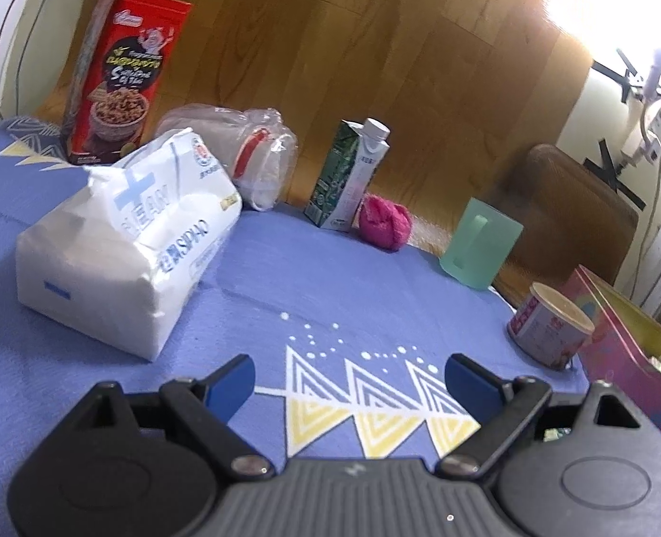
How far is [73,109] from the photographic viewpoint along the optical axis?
274mm

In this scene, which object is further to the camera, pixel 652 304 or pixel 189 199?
pixel 652 304

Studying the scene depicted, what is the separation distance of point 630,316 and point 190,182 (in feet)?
2.29

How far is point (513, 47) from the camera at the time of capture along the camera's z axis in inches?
15.39

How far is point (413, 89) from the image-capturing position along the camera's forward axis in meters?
0.43

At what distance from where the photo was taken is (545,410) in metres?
0.08

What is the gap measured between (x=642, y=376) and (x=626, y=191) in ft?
1.55

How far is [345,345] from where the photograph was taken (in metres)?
0.22

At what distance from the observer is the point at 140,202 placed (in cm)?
14.9

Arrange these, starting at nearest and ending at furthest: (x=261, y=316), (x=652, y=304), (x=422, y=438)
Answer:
(x=422, y=438)
(x=261, y=316)
(x=652, y=304)

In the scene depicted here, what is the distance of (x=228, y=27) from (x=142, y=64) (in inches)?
6.13

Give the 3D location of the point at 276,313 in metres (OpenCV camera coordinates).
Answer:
(-0.034, 0.028, 0.222)

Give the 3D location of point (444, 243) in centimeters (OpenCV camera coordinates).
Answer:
(16.6, -3.6, 49.8)

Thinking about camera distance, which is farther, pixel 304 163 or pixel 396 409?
pixel 304 163

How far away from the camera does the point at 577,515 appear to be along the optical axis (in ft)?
0.11

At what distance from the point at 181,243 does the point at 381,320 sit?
0.527 feet

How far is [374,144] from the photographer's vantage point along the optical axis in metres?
0.37

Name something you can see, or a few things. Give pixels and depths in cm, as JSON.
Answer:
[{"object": "red cereal box", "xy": [127, 78], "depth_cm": 27.9}, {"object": "milk carton", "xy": [346, 176], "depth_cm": 37.9}, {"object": "snack can", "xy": [551, 333], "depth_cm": 29.0}, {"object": "large white tissue bag", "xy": [132, 245], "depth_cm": 12.7}, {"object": "pink cloth ball", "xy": [387, 223], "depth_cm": 39.9}, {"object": "green mug", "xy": [482, 245], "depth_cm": 40.5}]
